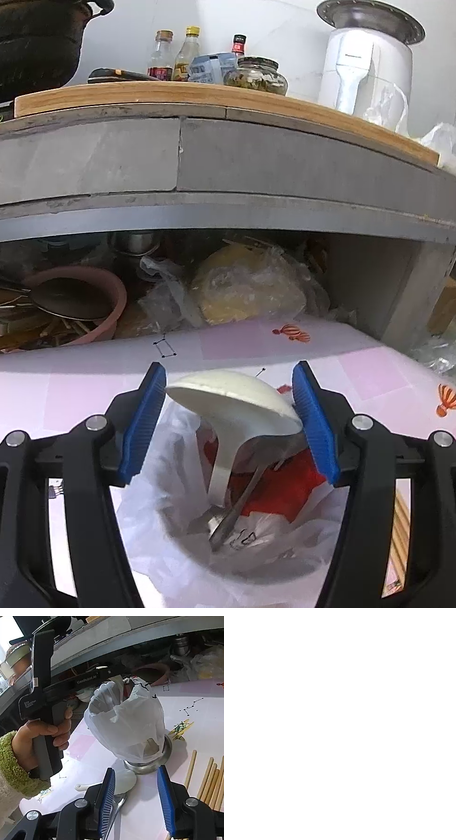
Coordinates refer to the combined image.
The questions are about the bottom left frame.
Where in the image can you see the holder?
(129,721)

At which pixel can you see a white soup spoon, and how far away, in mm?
(124, 783), 334 mm

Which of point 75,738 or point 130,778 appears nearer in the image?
point 130,778

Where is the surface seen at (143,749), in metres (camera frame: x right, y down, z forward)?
(0.054, 0.038, 0.281)

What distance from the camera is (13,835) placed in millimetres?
53

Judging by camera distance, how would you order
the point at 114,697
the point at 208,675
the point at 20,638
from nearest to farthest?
the point at 114,697, the point at 208,675, the point at 20,638

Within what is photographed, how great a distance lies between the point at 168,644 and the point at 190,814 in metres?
0.901

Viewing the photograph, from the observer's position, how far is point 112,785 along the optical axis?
10.4 centimetres

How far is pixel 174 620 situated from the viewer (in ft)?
0.901

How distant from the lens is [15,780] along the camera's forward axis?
230mm

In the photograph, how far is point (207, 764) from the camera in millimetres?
266

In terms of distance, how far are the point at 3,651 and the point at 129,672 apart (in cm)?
155.8

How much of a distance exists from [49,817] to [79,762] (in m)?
0.411

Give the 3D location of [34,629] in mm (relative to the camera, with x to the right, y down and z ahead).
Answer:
(-655, -786, 1059)

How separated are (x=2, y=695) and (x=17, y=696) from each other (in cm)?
14.8

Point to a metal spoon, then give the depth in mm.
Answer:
[114, 815], 289 mm

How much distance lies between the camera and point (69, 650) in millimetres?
515

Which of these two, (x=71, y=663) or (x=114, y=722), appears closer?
(x=114, y=722)

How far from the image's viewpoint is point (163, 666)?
708 mm

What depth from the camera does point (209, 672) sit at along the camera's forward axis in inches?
17.17
